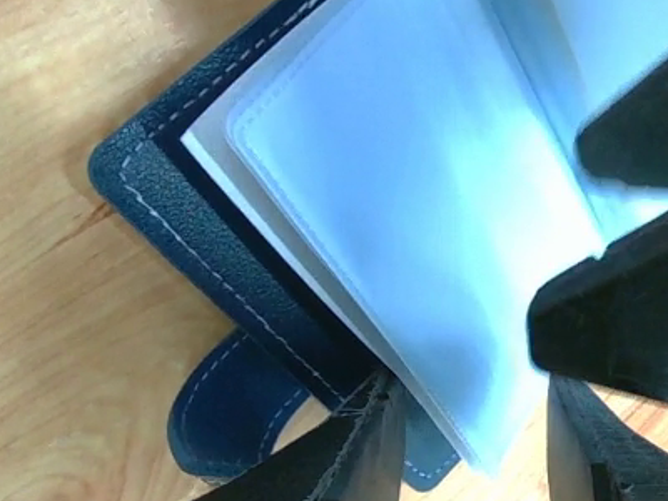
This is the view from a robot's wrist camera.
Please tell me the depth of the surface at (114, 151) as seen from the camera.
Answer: approx. 11.9 cm
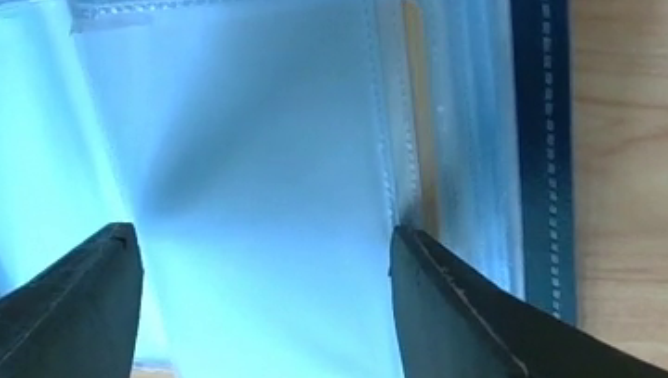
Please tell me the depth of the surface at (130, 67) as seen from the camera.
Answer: approx. 14.0 cm
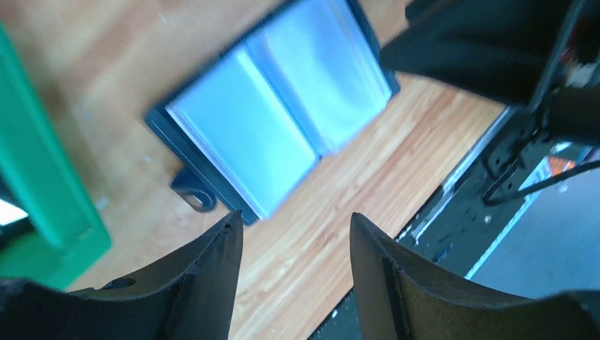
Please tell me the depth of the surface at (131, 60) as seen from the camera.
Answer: approx. 19.2 cm
